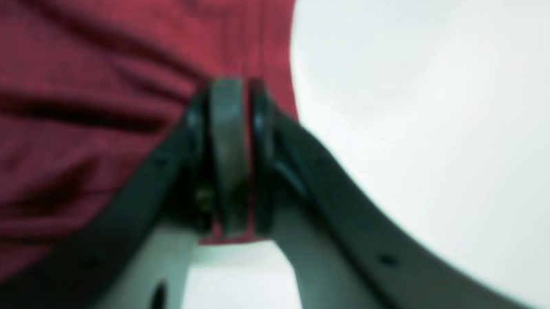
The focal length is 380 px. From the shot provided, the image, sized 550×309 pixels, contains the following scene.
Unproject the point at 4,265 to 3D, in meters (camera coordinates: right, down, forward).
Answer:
(-0.103, 0.043, 0.137)

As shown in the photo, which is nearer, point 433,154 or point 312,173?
point 312,173

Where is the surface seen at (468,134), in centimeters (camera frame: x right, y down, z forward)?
(10.9, -1.2, 22.1)

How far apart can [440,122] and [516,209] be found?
68mm

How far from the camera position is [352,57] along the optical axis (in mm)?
204

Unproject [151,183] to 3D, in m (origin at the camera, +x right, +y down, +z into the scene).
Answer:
(-0.026, 0.006, 0.077)

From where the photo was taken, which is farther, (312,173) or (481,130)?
(481,130)

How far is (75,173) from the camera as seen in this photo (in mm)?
142

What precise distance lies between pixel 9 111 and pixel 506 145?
0.255 metres

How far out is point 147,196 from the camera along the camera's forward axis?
2.88 inches

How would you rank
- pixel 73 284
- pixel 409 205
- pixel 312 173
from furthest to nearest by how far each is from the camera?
pixel 409 205
pixel 312 173
pixel 73 284

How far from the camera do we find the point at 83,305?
0.048 m

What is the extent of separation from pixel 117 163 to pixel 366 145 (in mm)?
125

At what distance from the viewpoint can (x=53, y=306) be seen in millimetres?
48

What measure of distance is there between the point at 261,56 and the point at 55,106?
96 mm

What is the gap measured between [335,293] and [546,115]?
23.2 cm

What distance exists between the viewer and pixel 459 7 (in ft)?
0.744

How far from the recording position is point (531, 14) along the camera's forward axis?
24.3 cm

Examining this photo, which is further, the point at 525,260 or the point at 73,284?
the point at 525,260

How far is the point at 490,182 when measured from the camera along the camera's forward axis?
0.225m

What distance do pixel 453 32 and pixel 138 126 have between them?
0.185m

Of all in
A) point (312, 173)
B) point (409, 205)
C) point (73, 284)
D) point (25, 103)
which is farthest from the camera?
point (409, 205)

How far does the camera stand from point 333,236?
2.59 inches
